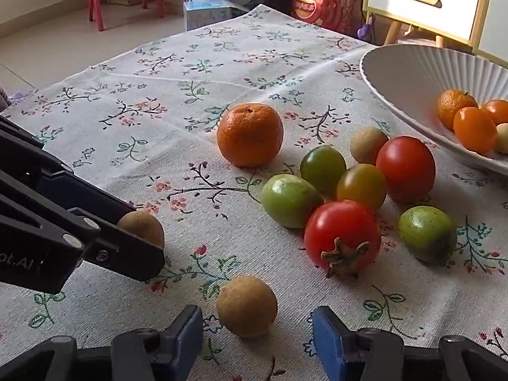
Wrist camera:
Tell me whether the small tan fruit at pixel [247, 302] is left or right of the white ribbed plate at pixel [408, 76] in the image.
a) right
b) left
b)
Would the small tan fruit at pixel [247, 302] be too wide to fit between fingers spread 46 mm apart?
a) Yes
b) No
b)
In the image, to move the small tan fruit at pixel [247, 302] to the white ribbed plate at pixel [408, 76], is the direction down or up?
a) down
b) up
b)
